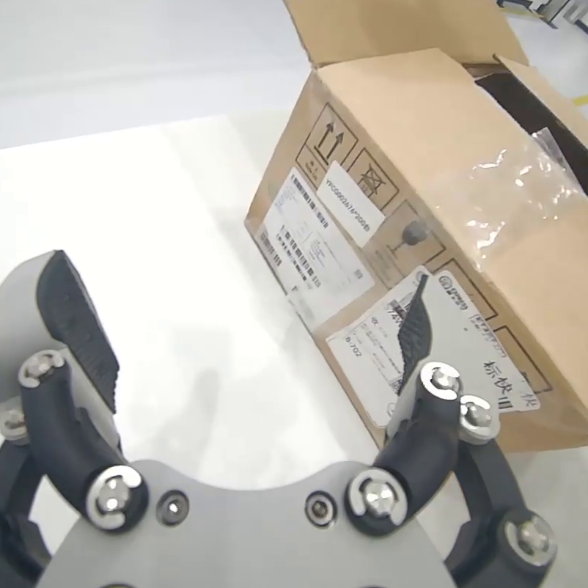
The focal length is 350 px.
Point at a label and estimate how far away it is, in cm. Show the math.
Location: (338, 190)
Edges: (324, 176), (374, 233)
Span in pixels = sqrt((374 - 324)**2 + (233 - 176)**2) = 76 px
Real span ~ 4.9 cm
Depth = focal length * real span / span in pixels = 350 * 4.9 / 76 = 22.6 cm
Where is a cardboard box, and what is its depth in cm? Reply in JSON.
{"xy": [406, 163], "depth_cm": 18.1}
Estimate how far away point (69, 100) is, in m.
1.25
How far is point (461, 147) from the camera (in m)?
0.20
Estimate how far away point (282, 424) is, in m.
0.26
